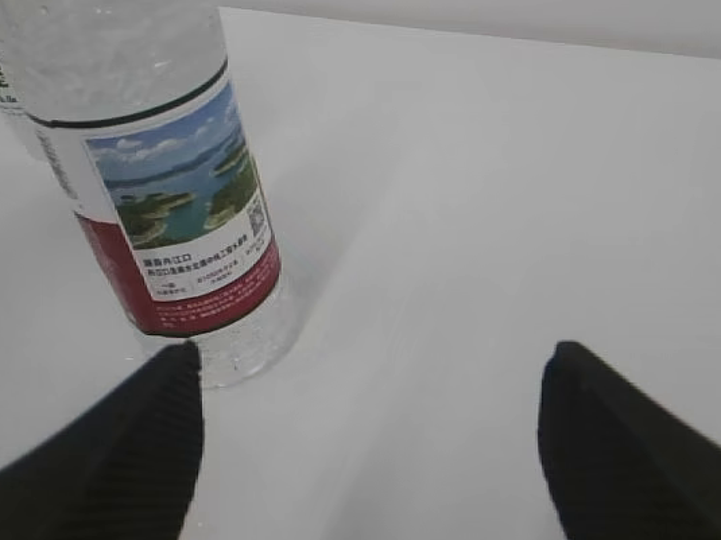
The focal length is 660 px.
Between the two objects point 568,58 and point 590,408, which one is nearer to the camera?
point 590,408

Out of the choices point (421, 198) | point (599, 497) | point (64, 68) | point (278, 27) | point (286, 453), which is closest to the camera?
point (599, 497)

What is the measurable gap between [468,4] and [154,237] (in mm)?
366

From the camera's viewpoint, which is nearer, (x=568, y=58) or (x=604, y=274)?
(x=604, y=274)

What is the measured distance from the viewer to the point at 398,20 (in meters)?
0.521

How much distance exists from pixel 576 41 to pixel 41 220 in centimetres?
37.4

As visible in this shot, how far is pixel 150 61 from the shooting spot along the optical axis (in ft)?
0.585

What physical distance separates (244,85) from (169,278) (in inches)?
10.84

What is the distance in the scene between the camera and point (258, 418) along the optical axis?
254 mm

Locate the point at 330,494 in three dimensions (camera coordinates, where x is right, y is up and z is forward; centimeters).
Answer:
(-1.0, -7.5, 22.7)

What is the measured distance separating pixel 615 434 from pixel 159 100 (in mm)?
148

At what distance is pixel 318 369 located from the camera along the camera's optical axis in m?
0.268

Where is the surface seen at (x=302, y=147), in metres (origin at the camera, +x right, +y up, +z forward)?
(-0.035, 0.074, 0.393)

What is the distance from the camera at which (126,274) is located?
222 millimetres

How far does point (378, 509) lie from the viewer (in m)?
0.221

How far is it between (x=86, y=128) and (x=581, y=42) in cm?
39.1

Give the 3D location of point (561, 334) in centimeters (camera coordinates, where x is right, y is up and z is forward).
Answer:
(8.0, -2.6, 26.6)

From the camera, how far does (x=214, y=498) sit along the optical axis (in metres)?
0.232

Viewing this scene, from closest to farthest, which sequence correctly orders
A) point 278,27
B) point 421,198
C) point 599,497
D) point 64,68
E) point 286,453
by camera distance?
point 599,497 → point 64,68 → point 286,453 → point 421,198 → point 278,27

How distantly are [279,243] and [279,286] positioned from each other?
0.245 feet

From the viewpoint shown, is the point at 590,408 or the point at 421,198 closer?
the point at 590,408

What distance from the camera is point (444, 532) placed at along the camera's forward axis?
213 mm

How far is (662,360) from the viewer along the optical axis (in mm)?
251
